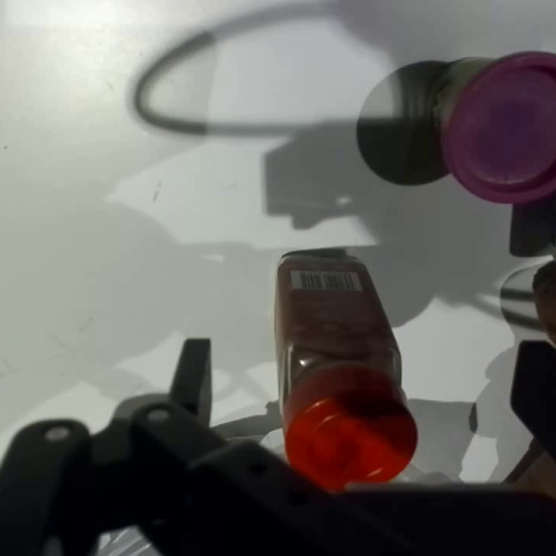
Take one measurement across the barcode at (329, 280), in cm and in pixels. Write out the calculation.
Real size ~ 3.0 cm
Opposite edges: (291, 280), (360, 281)
Apparent size = sqrt((360 - 291)**2 + (281 - 280)**2) = 69 px
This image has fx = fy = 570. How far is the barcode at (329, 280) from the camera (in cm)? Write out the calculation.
Distance from the camera = focal length * real size / apparent size = 570 * 3.0 / 69 = 24.8 cm
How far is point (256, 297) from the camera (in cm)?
28.2
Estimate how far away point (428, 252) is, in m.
0.270
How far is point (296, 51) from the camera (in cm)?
23.0
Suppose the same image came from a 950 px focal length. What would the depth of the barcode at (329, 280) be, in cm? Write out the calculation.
Distance from the camera = focal length * real size / apparent size = 950 * 3.0 / 69 = 41.3 cm
